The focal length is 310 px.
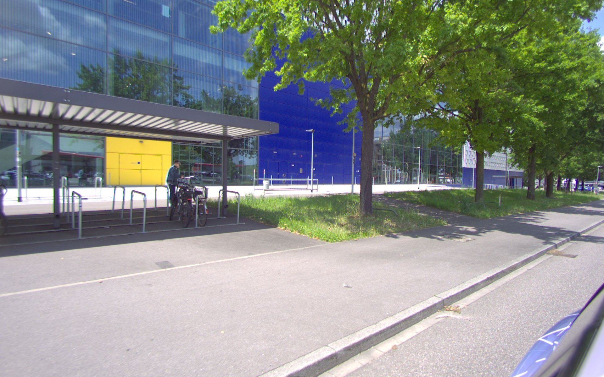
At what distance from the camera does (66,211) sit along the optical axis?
9.47 metres

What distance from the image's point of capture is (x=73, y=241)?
5984mm

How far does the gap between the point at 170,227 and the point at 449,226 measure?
27.4 ft

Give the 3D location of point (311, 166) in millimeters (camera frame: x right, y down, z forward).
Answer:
(1343, -1770, 31306)

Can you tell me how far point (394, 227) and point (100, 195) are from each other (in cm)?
1311

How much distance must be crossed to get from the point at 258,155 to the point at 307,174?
608 cm

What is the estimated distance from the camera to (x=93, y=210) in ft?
33.0

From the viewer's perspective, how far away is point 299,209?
11.7 meters

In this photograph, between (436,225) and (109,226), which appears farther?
(436,225)

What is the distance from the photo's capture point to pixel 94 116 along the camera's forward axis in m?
6.92

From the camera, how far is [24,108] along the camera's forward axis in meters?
6.23

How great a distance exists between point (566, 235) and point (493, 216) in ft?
14.1

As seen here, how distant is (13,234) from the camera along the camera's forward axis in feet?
20.8

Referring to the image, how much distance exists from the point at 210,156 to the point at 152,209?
101 ft

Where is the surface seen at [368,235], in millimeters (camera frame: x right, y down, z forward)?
(1787, 1226, 7913)

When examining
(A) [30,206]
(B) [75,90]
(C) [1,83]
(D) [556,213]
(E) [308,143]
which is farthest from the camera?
(E) [308,143]

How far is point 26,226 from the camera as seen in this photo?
23.5 feet

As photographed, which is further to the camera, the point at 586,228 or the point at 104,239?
the point at 586,228

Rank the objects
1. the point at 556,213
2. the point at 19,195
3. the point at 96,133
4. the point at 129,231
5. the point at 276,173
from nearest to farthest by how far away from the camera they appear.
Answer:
the point at 129,231
the point at 96,133
the point at 19,195
the point at 556,213
the point at 276,173

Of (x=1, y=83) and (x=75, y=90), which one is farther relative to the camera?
(x=75, y=90)

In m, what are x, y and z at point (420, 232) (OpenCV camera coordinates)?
(3.38, 1.26, 8.65)

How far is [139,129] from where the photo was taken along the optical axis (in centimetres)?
823

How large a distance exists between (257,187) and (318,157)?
9.67m
